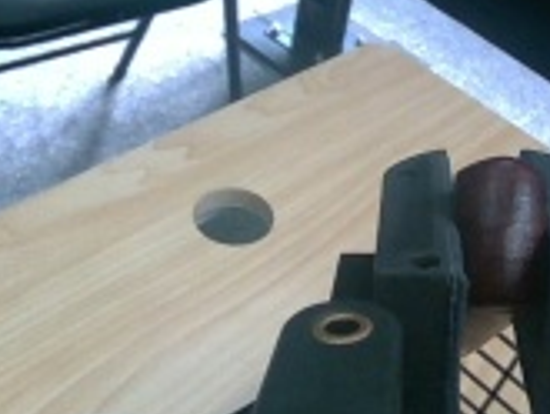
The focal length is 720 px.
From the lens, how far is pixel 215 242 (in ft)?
1.483

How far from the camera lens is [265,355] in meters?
0.399

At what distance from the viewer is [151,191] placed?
1.556 feet

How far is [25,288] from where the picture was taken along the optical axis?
0.415m

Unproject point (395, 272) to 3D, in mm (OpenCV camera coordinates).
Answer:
(13, 7, 77)

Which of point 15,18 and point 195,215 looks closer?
point 195,215

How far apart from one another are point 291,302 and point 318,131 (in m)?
0.158

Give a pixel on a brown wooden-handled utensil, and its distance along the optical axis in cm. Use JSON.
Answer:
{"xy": [501, 228], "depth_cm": 8.6}

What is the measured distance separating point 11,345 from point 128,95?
3.647ft

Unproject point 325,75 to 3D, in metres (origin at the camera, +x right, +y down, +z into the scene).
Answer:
(0.042, -0.107, 0.586)

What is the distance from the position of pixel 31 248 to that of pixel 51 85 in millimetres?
1078

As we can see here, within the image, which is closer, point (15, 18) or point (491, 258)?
point (491, 258)

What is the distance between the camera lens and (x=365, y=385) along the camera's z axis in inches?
2.46

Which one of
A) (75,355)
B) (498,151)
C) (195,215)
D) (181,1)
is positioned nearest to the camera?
(75,355)

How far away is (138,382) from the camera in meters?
0.382

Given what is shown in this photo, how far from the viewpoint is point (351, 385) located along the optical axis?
2.47 inches

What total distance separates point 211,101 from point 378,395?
144.1cm

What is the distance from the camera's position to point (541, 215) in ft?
0.284
